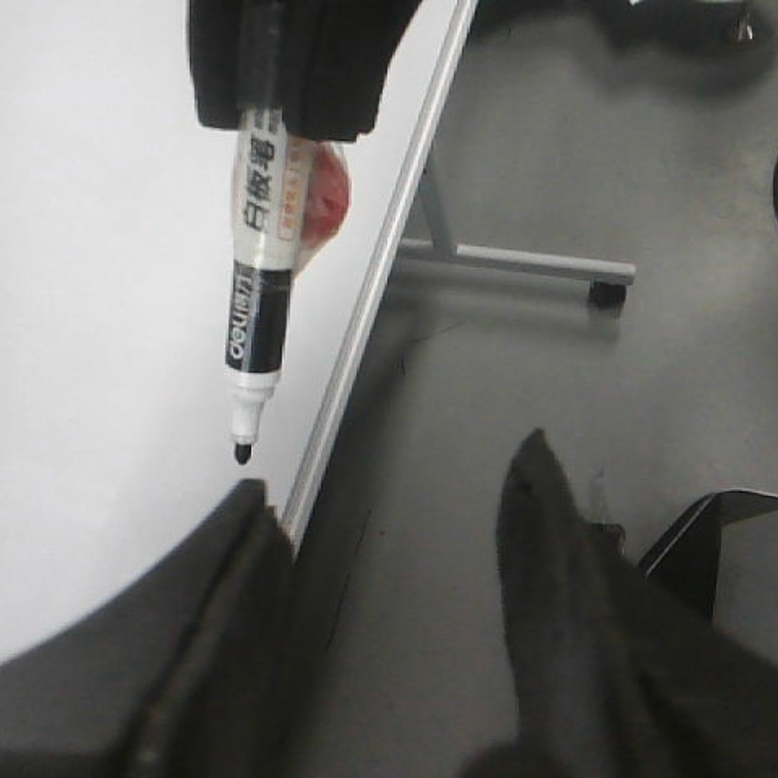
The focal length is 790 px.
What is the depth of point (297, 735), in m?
1.033
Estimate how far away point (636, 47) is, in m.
1.506
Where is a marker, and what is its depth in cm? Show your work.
Position in the image: (274, 161)
Edge pixels: (234, 231), (300, 234)
Size in pixels = sqrt((300 - 234)^2 + (234 - 231)^2) = 66 px
True size ≈ 1.5 cm
Distance from the camera = focal length * true size / size in pixels = 790 * 1.5 / 66 = 18.0 cm
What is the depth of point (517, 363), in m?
1.250
